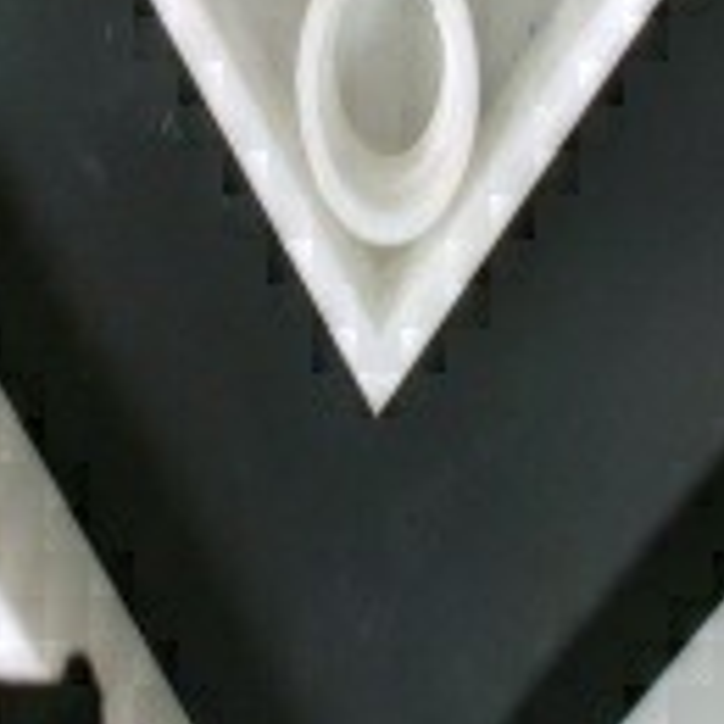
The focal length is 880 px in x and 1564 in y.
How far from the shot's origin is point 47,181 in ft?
0.619

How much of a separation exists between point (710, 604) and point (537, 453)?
0.156 feet

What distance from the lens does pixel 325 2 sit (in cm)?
15.5

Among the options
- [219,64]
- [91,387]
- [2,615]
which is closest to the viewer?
[219,64]

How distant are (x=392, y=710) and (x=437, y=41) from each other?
0.297 feet

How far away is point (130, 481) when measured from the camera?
202 millimetres

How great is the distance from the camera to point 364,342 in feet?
0.534

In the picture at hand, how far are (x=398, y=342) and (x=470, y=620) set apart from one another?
61 millimetres

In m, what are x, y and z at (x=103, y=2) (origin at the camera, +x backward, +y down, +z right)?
(-0.182, -0.042, -0.053)

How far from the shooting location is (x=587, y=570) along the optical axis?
206 millimetres

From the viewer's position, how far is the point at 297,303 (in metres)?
0.194

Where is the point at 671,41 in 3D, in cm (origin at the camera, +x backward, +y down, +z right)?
(-18.3, -3.8, 6.6)

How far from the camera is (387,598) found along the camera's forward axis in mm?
208

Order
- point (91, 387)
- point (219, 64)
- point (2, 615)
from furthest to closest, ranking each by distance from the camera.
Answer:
point (91, 387) > point (2, 615) > point (219, 64)

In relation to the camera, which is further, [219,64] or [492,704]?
[492,704]

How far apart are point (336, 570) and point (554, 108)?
0.083 meters

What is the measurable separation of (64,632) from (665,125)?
0.139 meters

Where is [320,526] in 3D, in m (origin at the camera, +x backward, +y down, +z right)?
(-0.204, 0.021, -0.010)

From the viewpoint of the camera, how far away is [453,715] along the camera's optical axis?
0.213 meters

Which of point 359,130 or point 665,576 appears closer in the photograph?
point 359,130

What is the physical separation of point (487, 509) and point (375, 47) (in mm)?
66

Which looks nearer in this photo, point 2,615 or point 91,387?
point 2,615

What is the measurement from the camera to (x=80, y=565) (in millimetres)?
194
